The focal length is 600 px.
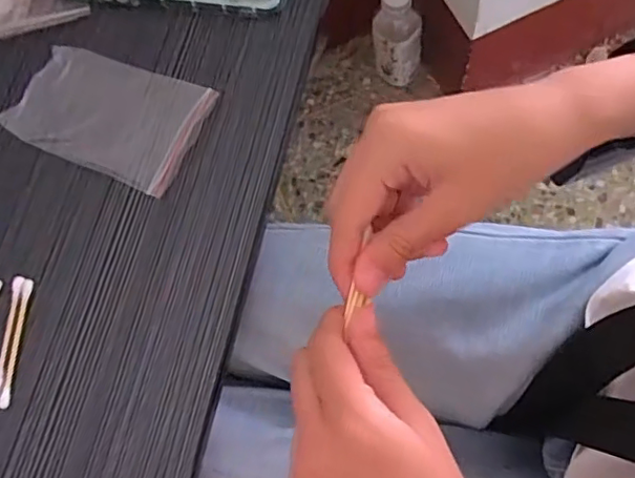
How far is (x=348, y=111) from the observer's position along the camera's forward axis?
935 millimetres

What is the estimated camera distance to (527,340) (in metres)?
0.355

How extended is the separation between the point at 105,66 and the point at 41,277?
141mm

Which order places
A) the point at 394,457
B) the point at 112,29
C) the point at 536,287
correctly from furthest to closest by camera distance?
the point at 112,29 > the point at 536,287 > the point at 394,457

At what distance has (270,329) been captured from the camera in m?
0.376

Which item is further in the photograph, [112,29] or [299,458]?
[112,29]

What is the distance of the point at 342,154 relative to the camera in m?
0.917

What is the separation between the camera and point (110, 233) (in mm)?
371

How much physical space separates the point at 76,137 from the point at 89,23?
0.304ft

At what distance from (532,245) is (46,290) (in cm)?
30.3

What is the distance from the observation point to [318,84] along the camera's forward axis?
0.952 meters

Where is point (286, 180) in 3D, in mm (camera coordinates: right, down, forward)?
(-46, -89, 914)

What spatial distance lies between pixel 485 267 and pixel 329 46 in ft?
2.264

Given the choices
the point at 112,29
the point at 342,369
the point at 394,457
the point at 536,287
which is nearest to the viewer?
the point at 394,457

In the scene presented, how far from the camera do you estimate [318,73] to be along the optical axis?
964 mm

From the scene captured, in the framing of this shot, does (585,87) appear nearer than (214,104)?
Yes

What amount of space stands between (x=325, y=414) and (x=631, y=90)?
0.186 meters

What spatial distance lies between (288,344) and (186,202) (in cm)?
10.7

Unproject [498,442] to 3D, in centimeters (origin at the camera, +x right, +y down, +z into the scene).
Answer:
(12.2, 13.8, 39.6)

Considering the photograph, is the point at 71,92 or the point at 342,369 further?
the point at 71,92

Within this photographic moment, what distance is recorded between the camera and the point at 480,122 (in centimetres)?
24.1

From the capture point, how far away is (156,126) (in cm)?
38.5

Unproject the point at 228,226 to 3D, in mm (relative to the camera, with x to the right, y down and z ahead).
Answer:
(-55, -8, 380)
